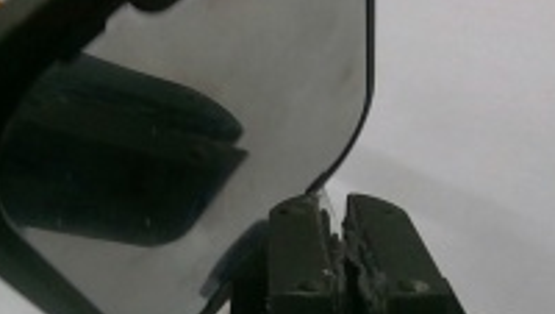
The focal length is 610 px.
Question: Along the viewing direction, how far away is the spot at pixel (x=531, y=190)? Measure in inches. A rough figure will do. Leave out the unit.
Answer: 9

Question: distance from camera to the spot at pixel (x=448, y=40)? Measure in inches. A rough figure will do. Leave out the unit.
Answer: 11

Question: distance the spot at pixel (x=473, y=162) and the spot at pixel (x=448, y=40)
Measure in inches. A rough figure will do. Leave out the unit.
Answer: 3

